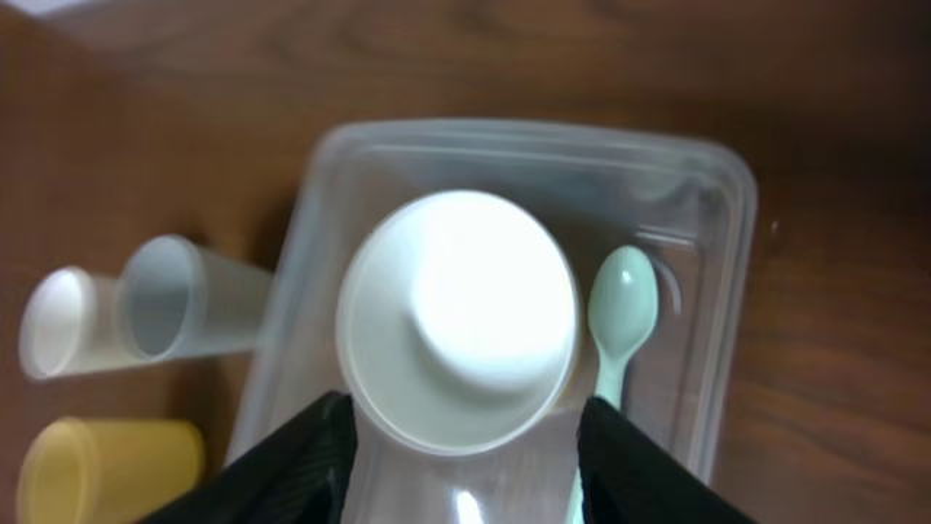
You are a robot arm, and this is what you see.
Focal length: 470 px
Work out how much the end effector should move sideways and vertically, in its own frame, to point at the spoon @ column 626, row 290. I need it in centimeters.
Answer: right: 8.0 cm; down: 3.8 cm
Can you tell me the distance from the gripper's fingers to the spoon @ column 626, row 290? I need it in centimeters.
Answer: 15.9 cm
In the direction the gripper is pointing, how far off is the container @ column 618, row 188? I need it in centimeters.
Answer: 8.8 cm
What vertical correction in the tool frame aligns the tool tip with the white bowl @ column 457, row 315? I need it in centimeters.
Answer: down: 6.3 cm
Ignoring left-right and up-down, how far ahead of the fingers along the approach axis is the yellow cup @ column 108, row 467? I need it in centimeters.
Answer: 13.6 cm
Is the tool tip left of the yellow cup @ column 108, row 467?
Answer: no
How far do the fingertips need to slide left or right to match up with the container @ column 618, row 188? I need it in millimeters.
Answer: right: 54 mm
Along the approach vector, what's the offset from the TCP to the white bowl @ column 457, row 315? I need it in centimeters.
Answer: 15.0 cm
